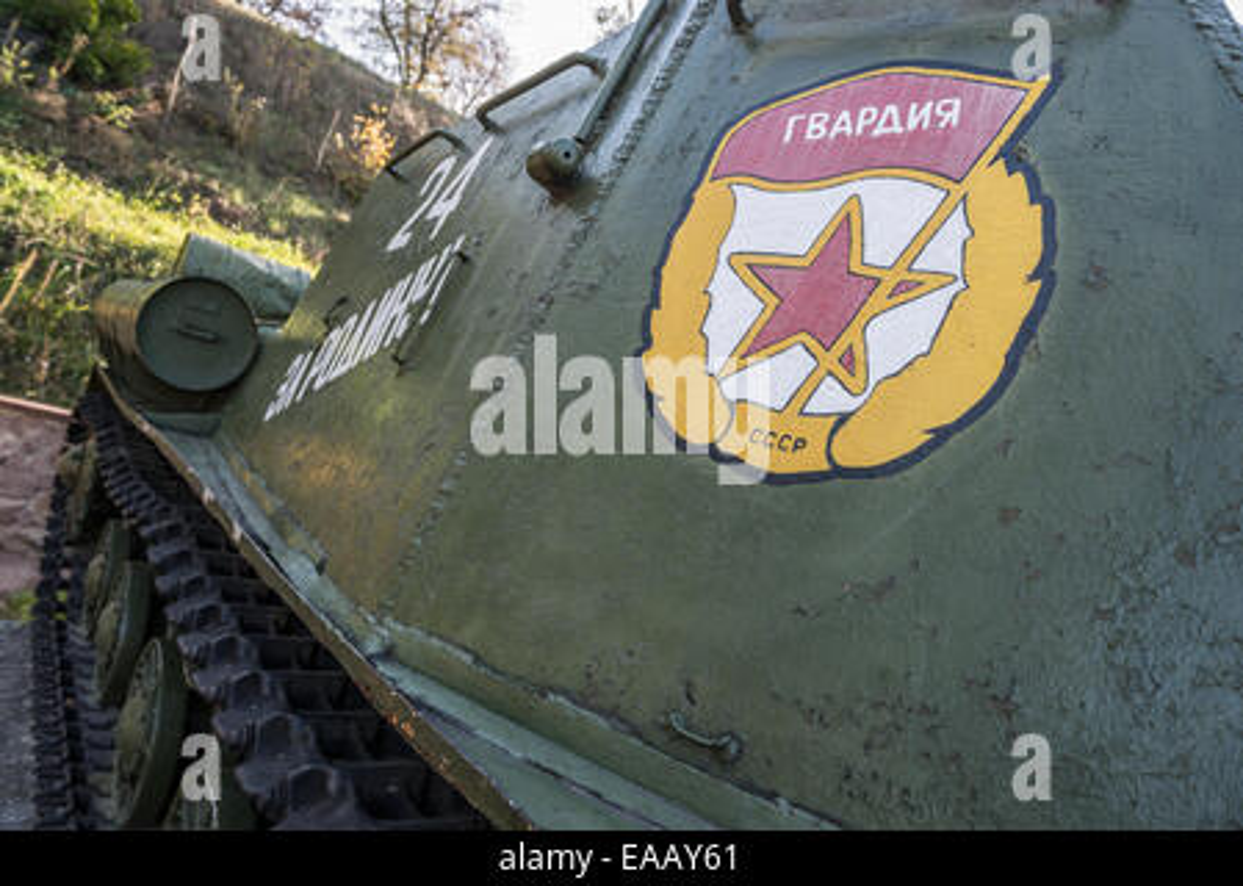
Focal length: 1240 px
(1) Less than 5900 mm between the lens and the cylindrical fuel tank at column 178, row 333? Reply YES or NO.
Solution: YES
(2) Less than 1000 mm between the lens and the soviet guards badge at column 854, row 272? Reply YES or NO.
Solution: NO
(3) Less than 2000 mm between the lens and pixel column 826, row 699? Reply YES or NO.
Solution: YES
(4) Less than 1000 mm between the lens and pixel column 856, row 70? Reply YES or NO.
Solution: NO
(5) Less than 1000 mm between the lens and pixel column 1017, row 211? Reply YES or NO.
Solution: NO
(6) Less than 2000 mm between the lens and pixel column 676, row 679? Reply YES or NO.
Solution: YES
